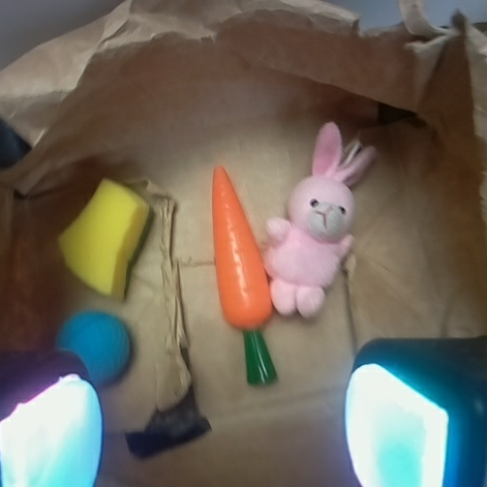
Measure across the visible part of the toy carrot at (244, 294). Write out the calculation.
True size ≈ 12.6 cm
Endpoints: (226, 171), (258, 384)
Size in the image = sqrt((258 - 226)^2 + (384 - 171)^2) = 215 px
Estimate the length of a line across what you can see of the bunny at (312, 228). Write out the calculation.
True size ≈ 9.7 cm
Endpoints: (274, 304), (353, 148)
Size in the image = sqrt((353 - 274)^2 + (304 - 148)^2) = 175 px
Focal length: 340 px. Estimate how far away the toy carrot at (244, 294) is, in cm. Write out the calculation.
Distance from the camera = focal length * true size / size in the image = 340 * 12.6 / 215 = 19.9 cm
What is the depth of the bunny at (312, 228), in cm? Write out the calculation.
Distance from the camera = focal length * true size / size in the image = 340 * 9.7 / 175 = 18.8 cm
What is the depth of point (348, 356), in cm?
20.3
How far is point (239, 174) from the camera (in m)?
0.218
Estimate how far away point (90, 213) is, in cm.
18.7
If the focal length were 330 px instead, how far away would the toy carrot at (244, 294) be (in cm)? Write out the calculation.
Distance from the camera = focal length * true size / size in the image = 330 * 12.6 / 215 = 19.3 cm
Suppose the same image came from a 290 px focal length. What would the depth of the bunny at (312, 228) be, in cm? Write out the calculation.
Distance from the camera = focal length * true size / size in the image = 290 * 9.7 / 175 = 16.1 cm
